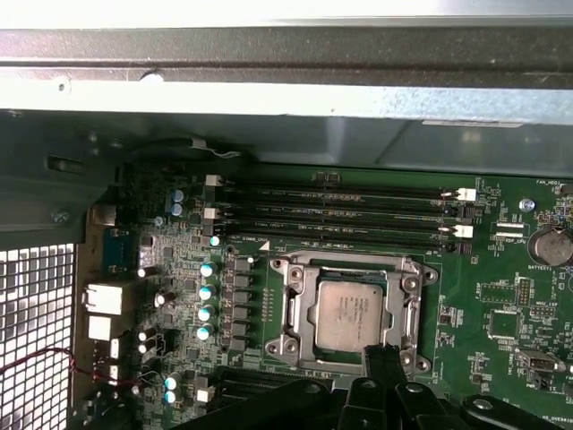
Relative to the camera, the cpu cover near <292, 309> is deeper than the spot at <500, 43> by 15 cm.
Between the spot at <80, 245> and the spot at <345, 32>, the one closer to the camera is the spot at <345, 32>.
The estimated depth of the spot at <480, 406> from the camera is 10 cm.
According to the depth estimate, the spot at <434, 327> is 21 cm from the camera.
